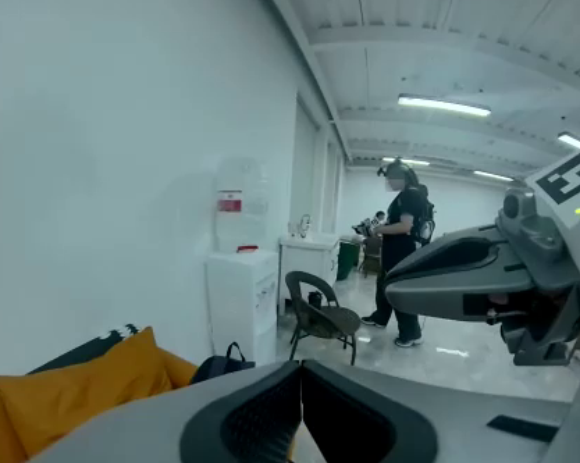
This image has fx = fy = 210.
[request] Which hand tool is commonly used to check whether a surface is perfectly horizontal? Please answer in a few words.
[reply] A spirit level
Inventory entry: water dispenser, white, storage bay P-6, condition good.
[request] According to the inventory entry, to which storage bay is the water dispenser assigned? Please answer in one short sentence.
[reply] The water dispenser is assigned to storage bay P-6.
[request] If I'm looking through this camera, how far away is the backpack near x=223, y=364 (feet)? Return JSON.
[reply] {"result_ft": 1.7}
[request] How much further from the lens than the dark chair near x=320, y=313 is the point at x=324, y=166 (feet)? Return JSON.
[reply] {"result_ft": 8.1}
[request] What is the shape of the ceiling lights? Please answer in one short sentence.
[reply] The ceiling lights are long, narrow and straight.
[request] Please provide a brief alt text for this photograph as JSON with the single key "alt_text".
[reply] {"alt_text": "A wide view of a pale room with a person standing near a chair, and robotic gripper parts in the foreground."}
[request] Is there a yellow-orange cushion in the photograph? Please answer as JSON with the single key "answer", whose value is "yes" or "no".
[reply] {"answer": "yes"}
[request] distance from camera to the point at x=226, y=289 (feet)? Return JSON.
[reply] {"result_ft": 3.3}
